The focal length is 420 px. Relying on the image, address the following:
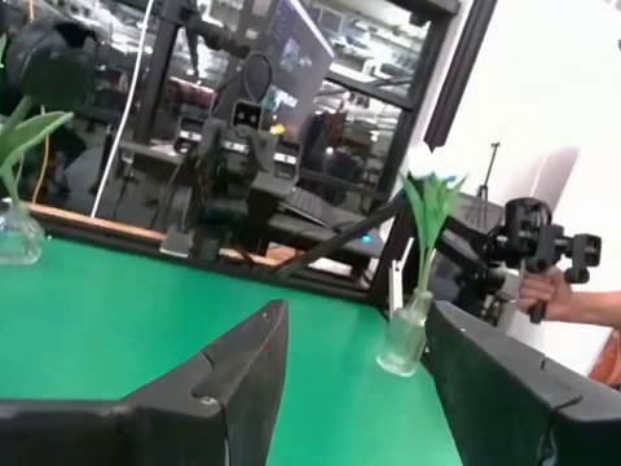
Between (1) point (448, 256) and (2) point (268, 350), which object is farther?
(1) point (448, 256)

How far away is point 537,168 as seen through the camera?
3.380 m

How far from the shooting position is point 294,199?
1219mm

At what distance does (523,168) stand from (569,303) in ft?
10.314

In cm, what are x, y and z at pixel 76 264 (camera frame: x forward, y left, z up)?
(62.0, 34.6, -4.7)

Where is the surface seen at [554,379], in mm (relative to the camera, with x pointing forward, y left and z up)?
(63, -38, -23)

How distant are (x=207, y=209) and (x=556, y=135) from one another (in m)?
3.369

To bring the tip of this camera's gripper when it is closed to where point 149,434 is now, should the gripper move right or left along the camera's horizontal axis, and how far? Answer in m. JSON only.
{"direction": "left", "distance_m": 0.025}

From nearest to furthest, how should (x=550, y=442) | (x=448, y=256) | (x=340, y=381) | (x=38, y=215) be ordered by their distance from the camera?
(x=550, y=442) → (x=340, y=381) → (x=38, y=215) → (x=448, y=256)

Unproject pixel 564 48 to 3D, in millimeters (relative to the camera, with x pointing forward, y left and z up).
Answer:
(3114, -1916, 1389)

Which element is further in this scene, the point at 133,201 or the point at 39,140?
the point at 133,201

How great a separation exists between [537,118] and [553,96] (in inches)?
7.51

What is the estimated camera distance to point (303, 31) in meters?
1.194

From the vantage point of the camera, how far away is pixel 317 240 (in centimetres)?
109.4

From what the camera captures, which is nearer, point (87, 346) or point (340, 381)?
point (87, 346)

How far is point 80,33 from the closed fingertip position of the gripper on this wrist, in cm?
18.6

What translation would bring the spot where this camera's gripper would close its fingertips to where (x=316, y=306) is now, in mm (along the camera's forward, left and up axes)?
(678, 0, -117)

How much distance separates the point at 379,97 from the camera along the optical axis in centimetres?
378.7

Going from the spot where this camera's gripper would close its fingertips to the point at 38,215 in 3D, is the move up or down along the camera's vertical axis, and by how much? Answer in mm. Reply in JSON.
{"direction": "up", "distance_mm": 50}

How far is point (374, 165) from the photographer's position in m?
3.929

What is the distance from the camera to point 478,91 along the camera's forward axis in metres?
3.482

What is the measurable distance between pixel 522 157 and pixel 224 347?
12.730 feet

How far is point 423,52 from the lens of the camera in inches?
144.04

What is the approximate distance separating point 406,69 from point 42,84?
3896 mm

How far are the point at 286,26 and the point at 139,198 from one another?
1.989 feet

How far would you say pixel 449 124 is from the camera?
795 mm

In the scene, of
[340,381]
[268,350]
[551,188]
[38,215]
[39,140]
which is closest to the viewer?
[268,350]
